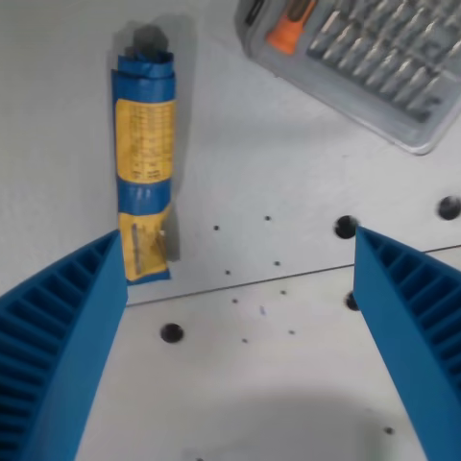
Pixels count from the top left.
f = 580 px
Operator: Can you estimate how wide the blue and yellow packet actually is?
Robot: Roughly 3.4 centimetres
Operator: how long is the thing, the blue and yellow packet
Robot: Roughly 14.6 centimetres
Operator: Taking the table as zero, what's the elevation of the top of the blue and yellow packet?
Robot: Roughly 3.4 centimetres
